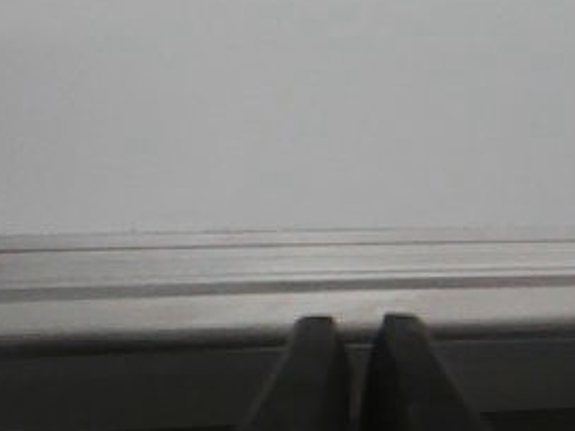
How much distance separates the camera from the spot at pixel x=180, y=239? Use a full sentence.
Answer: Measured from the camera, the spot at pixel x=180, y=239 is 18.7 centimetres away.
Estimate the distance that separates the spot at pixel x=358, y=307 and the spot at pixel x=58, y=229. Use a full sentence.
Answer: The spot at pixel x=58, y=229 lies at a distance from the spot at pixel x=358, y=307 of about 5.3 centimetres.
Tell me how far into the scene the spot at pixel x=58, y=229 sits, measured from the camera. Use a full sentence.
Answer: The estimated depth of the spot at pixel x=58, y=229 from the camera is 18.5 centimetres.
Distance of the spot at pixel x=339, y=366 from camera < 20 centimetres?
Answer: yes
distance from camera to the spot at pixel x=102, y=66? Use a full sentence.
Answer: By my estimate, the spot at pixel x=102, y=66 is 18.8 centimetres from the camera.
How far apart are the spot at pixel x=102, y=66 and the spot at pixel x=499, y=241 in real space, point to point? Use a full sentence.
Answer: Going straight from the spot at pixel x=102, y=66 to the spot at pixel x=499, y=241 covers 8.0 centimetres.
